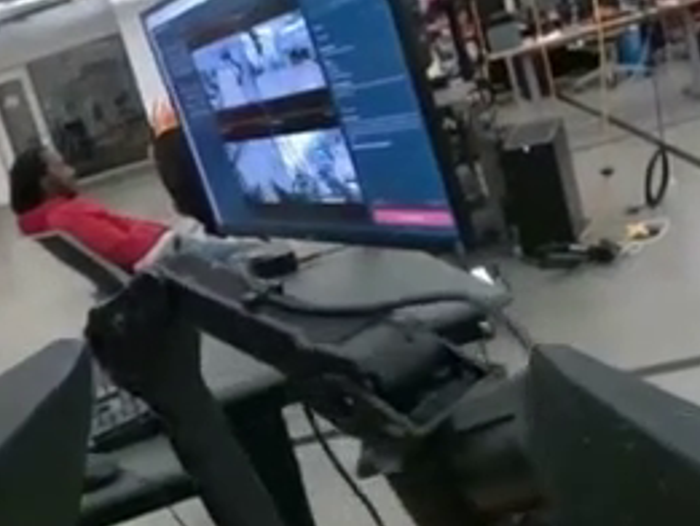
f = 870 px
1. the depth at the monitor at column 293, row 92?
around 1.174 metres
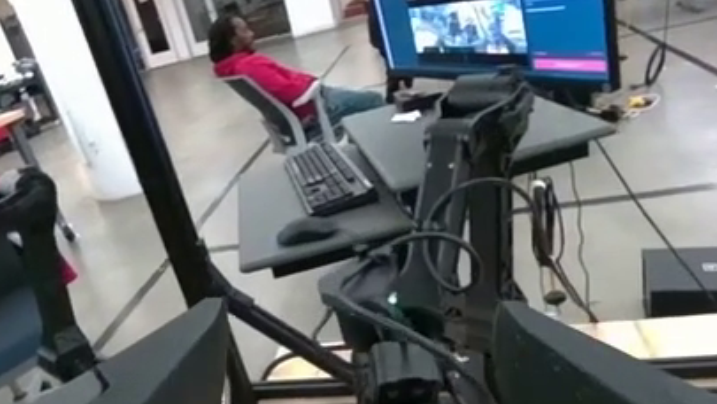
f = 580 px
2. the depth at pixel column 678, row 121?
around 3.734 metres
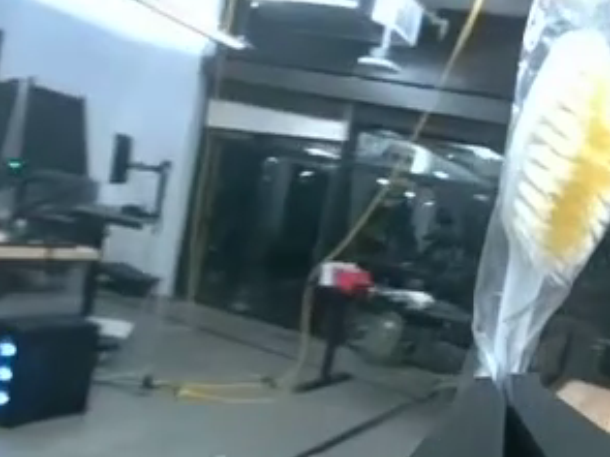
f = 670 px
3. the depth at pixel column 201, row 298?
around 6.049 metres
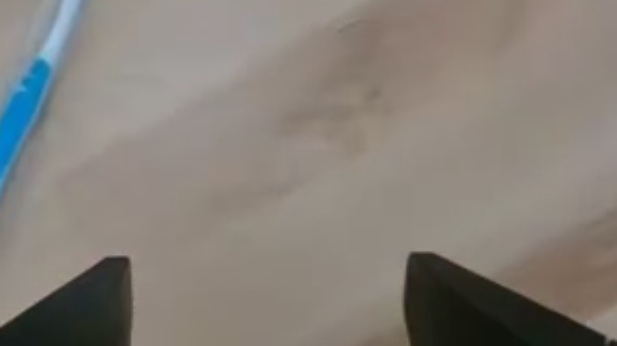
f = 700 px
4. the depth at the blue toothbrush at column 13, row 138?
around 0.224 metres
